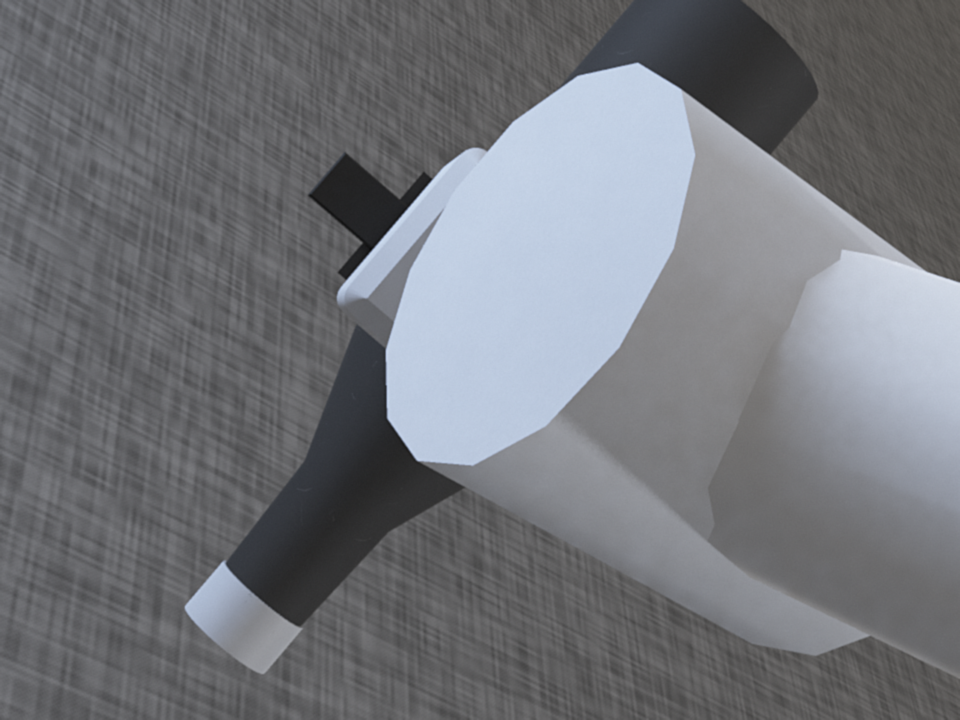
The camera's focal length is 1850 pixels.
Question: depth from camera for pixel x=584, y=691
(A) 39.9 inches (B) 79.5 inches (C) 56.3 inches
Answer: A

Question: Would you say pixel x=934, y=543 or pixel x=437, y=337 is farther from the camera?
(A) pixel x=934, y=543 (B) pixel x=437, y=337
Answer: B

Question: Need depth of pixel x=656, y=596 from the camera.
(A) 90.9 inches (B) 21.5 inches (C) 10.5 inches (D) 44.2 inches
Answer: D

Question: Depth comparison between pixel x=571, y=377 and pixel x=223, y=16: which is farther?
(A) pixel x=571, y=377 (B) pixel x=223, y=16
Answer: B

